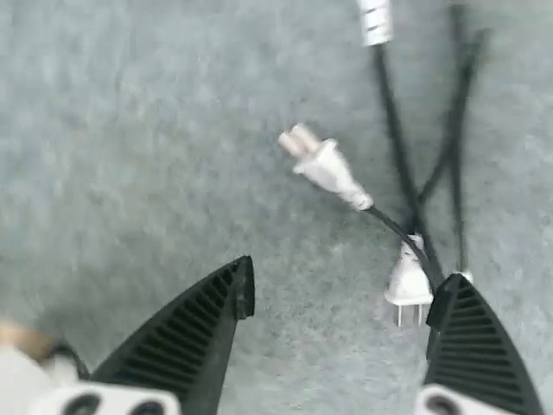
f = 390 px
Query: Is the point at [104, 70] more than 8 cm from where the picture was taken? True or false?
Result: true
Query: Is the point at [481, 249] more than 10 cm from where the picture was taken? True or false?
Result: true
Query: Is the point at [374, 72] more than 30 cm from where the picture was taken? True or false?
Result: false
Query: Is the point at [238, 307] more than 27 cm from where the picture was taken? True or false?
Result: false
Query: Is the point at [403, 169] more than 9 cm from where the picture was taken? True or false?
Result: true
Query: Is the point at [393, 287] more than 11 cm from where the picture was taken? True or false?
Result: true
